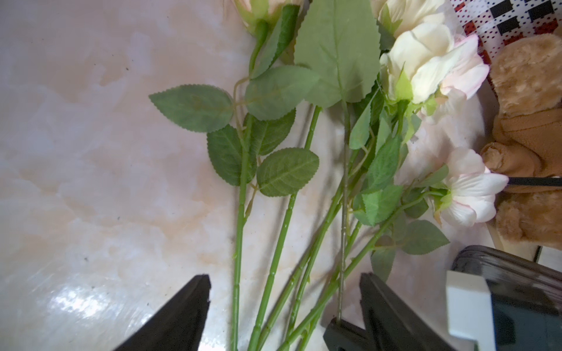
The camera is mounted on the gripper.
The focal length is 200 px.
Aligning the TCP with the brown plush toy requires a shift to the right.
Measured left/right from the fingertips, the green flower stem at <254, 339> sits two centimetres to the left.
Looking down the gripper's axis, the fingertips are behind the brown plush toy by twenty-one centimetres.
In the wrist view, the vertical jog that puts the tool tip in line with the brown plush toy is eight centimetres up.
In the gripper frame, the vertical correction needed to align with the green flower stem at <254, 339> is nine centimetres down.
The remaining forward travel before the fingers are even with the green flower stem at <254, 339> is two centimetres.
